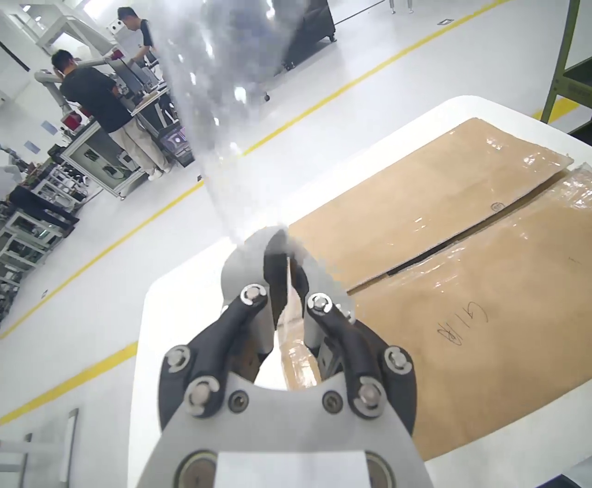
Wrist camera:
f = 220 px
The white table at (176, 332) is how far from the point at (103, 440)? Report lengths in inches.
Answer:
53.5in.
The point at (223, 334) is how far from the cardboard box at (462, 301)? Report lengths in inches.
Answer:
7.0in.
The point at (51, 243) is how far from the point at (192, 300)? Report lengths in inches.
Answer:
194.3in.
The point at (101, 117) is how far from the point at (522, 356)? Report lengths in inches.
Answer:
131.4in.
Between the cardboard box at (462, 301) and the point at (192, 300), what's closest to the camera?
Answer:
The cardboard box at (462, 301).
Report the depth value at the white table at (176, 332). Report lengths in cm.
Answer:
51.5cm.
